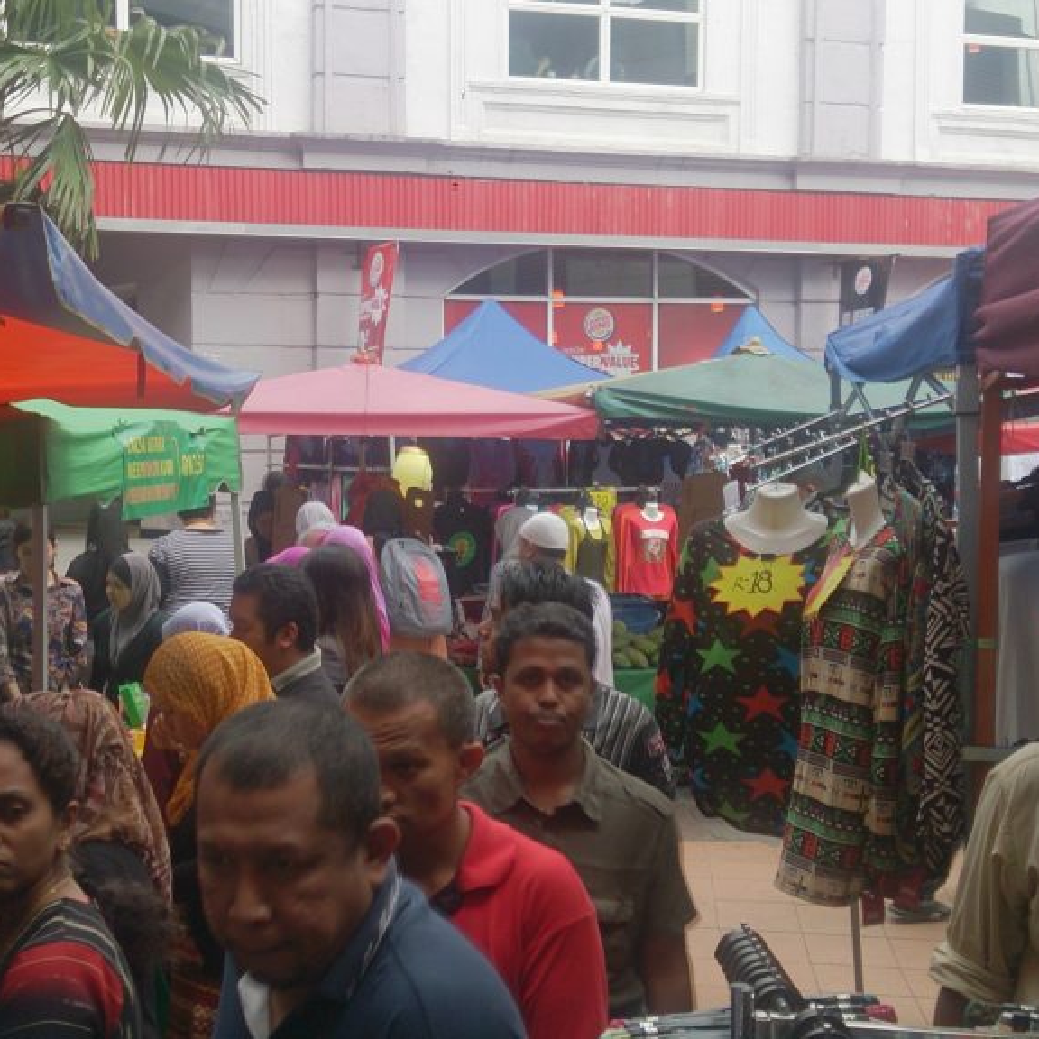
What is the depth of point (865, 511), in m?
5.113
